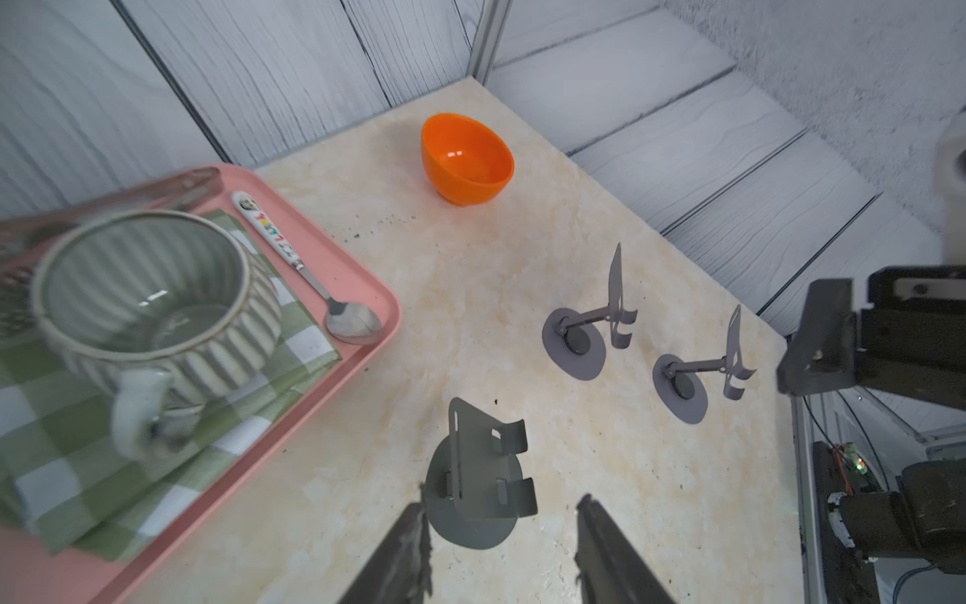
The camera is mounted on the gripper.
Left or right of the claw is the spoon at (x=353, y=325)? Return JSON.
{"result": "left"}
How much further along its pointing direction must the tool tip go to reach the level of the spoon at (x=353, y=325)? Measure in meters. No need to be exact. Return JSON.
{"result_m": 0.18}
